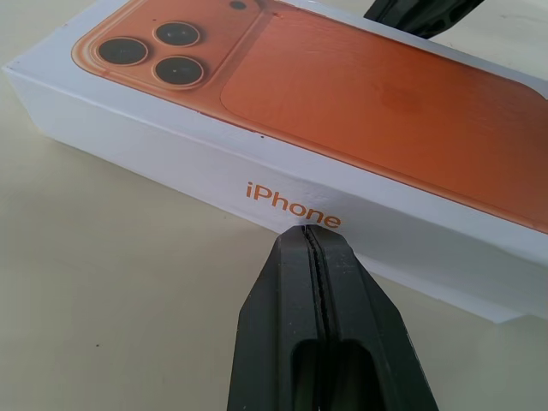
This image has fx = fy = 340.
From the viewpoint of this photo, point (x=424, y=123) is 4.0 inches away.
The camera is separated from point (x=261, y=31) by 4.6 inches.
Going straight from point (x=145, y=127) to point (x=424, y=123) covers 3.2 inches.
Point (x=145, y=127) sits 3.5 inches from the camera.
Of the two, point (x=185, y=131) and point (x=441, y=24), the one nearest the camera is point (x=185, y=131).
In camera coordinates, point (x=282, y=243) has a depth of 3.0 inches.
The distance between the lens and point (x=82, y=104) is 3.6 inches.
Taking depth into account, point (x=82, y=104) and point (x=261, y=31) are 2.5 inches apart.
